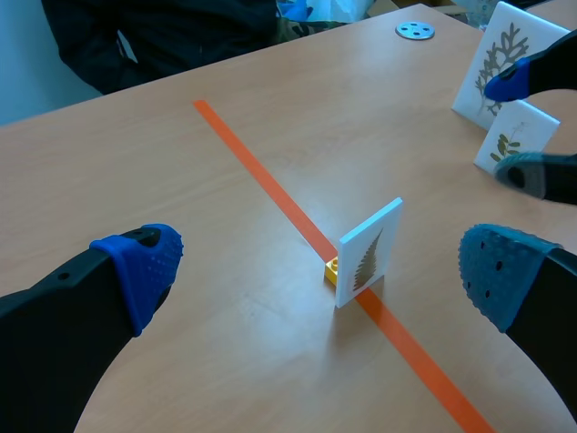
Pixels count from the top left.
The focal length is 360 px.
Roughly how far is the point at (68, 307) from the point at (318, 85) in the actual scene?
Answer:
I get 21 in.
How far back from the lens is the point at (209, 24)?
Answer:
31 in or so.
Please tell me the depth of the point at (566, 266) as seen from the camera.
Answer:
Depth: 3 in.
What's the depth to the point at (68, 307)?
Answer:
Depth: 3 in.
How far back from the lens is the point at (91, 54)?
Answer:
That's 30 in.
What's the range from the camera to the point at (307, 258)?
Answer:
Estimated at 14 in.
